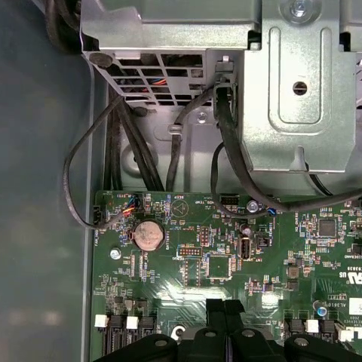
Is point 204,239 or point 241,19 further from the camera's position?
point 204,239

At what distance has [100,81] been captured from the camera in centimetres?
21.5

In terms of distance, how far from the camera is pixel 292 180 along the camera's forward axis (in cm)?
21.5

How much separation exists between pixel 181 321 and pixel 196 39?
0.176m

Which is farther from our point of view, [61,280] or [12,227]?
[61,280]

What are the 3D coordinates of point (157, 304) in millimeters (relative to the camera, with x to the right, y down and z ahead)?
(-16, 86, 207)

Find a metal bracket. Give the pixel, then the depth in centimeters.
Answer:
(296, 91), 12.4 centimeters

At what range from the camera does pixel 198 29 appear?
0.132 metres

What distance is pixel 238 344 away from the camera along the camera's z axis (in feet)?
0.313

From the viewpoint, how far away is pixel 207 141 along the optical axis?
0.734ft

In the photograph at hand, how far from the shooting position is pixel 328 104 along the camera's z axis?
0.123 m

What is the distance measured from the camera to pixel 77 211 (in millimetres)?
195

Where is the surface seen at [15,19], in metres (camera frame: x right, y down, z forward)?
(-0.070, -0.069, 0.132)

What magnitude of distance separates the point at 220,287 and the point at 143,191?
90 mm

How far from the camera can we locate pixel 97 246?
0.701ft

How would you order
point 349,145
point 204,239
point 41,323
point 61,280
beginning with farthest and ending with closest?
point 204,239, point 61,280, point 41,323, point 349,145

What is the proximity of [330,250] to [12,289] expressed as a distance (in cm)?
18.7

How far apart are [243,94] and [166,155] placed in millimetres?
111
